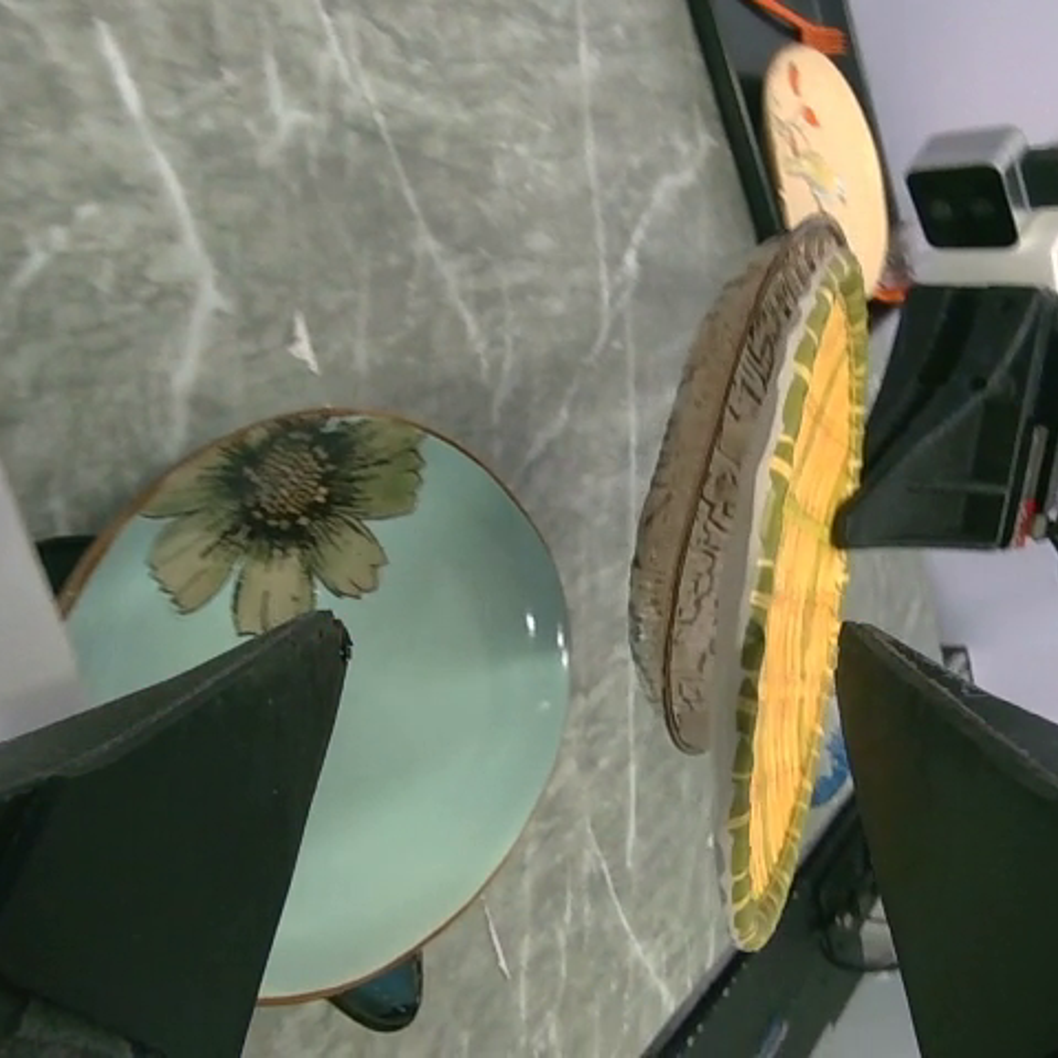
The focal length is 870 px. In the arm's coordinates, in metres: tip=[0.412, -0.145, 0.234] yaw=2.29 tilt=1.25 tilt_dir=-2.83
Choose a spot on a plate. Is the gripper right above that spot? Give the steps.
Plate: pixel (358, 516)
Spot straight below the gripper: (174, 652)
Gap right in the picture ≈ 0.058 m
Gap up in the picture ≈ 0.051 m
Picture right, in the arm's axes = (cos(yaw), sin(yaw)) = (cos(2.29), sin(2.29)) = (-0.659, 0.752)
Picture up, in the arm's axes = (-sin(yaw), cos(yaw)) = (-0.752, -0.659)
Move = gap right × picture right + gap up × picture up = 0.058 × (-0.659, 0.752) + 0.051 × (-0.752, -0.659) = (-0.077, 0.010) m
Goal = tip + move = (0.412, -0.145) + (-0.077, 0.010) = (0.335, -0.135) m
Distance to move = √((-0.077)² + 0.010²) = 0.078 m
Lined up (within 0.02 m)? 0.078 ≥ 0.02, so no
